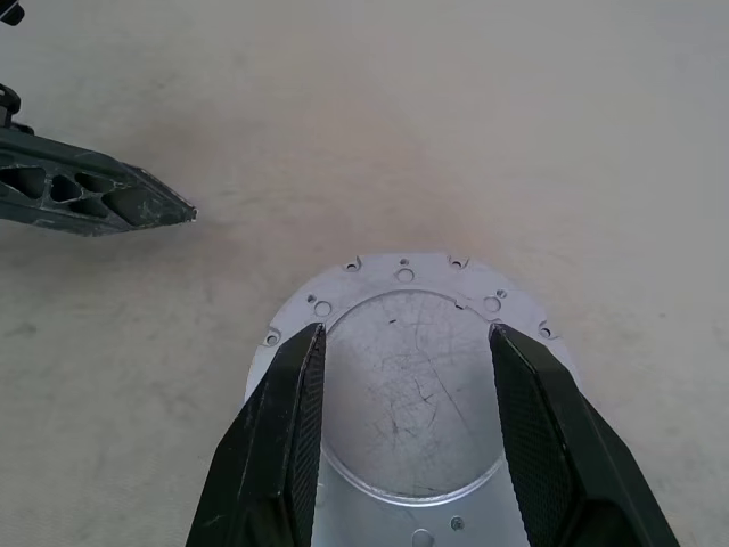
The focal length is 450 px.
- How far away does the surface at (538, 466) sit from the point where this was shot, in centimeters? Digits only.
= 7.2
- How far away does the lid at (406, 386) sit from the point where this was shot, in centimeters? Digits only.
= 10.6
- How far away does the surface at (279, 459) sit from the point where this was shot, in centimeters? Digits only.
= 6.3
